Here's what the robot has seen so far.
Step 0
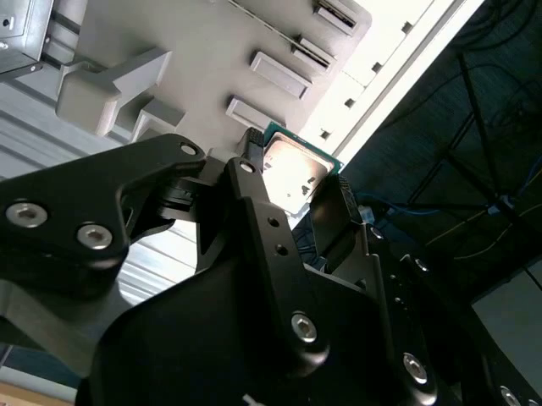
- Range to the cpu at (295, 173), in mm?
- Around 152 millimetres.
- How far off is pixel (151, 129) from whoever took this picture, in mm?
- Around 331 millimetres.
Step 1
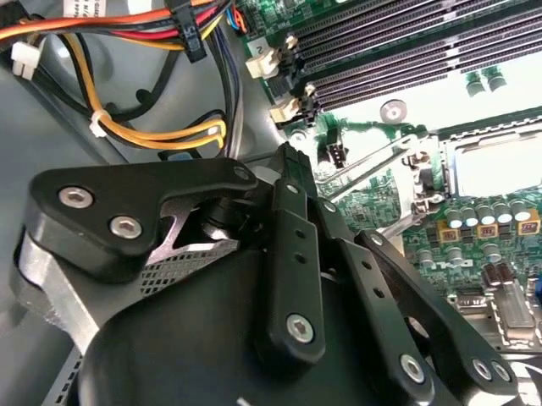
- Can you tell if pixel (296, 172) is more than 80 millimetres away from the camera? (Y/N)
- Y.
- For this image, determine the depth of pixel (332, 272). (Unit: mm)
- Around 104 millimetres.
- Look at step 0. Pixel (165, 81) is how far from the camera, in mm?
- Around 314 millimetres.
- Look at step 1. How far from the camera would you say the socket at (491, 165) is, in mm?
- Around 145 millimetres.
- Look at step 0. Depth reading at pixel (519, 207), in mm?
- Around 1382 millimetres.
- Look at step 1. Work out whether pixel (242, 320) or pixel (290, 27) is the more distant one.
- Pixel (290, 27).
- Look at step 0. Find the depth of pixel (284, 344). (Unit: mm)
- Around 61 millimetres.
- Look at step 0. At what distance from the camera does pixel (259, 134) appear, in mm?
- Around 146 millimetres.
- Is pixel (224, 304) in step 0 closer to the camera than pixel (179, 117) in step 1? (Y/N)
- Y.
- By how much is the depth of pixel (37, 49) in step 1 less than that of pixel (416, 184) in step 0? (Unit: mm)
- 1171 millimetres.
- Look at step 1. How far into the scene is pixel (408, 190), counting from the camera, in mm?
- Around 164 millimetres.
